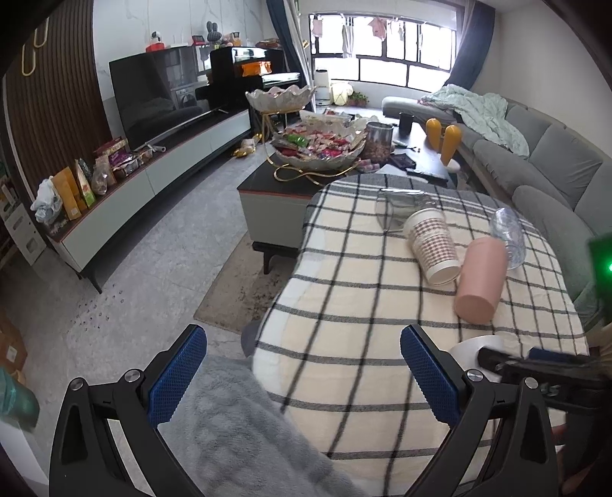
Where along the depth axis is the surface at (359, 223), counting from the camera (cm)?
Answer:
Roughly 38 cm.
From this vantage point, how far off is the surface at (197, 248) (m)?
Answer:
About 1.11 m from the camera.
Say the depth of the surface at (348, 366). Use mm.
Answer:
The camera is 228 mm from the surface at (348, 366).
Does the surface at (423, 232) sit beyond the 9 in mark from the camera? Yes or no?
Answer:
yes
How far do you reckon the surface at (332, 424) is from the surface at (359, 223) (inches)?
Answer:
~12 in
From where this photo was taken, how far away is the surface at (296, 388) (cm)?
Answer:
It's 21 cm away.
